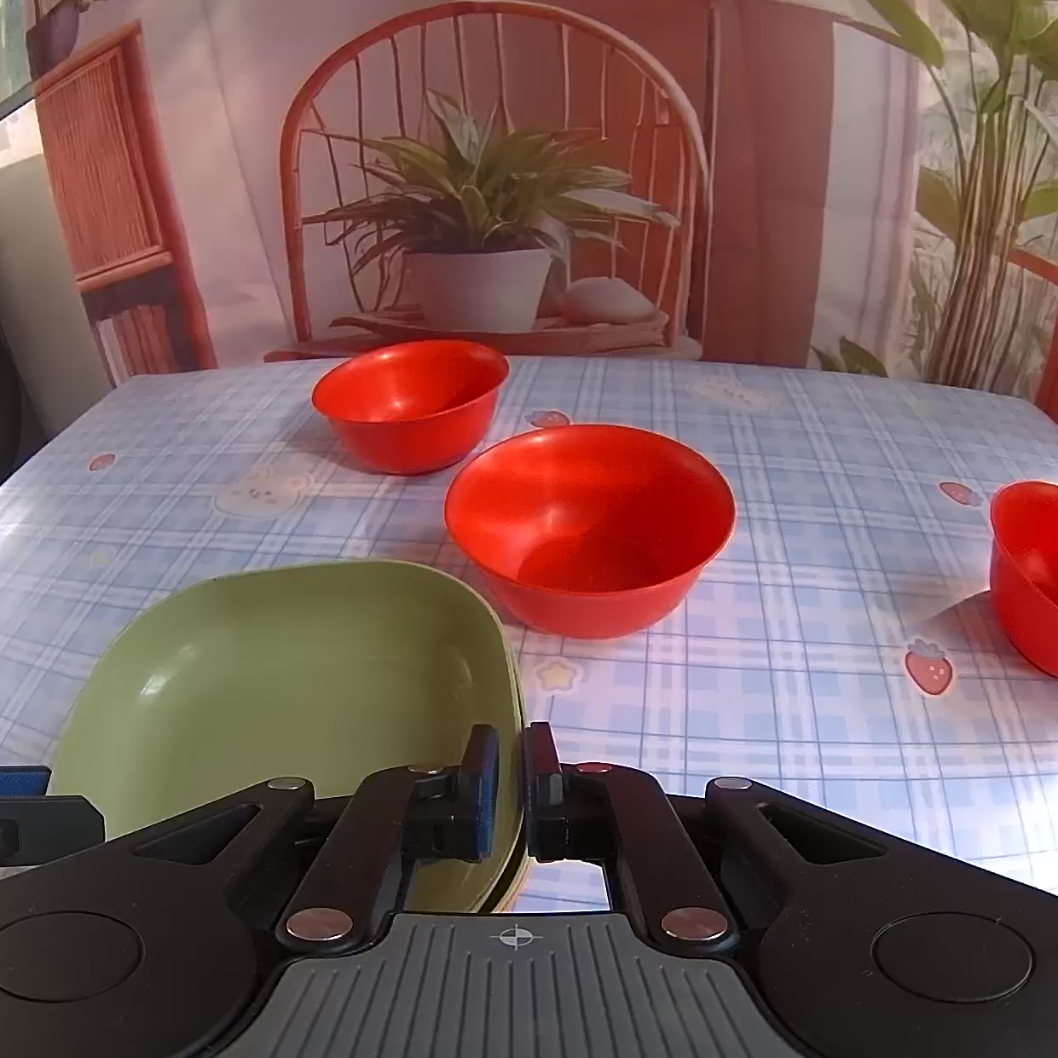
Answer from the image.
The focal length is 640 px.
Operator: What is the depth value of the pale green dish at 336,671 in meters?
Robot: Approx. 0.204 m.
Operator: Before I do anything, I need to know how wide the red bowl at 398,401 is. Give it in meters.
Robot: Approx. 0.095 m.
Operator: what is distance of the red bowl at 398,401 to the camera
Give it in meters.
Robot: Approx. 0.414 m.
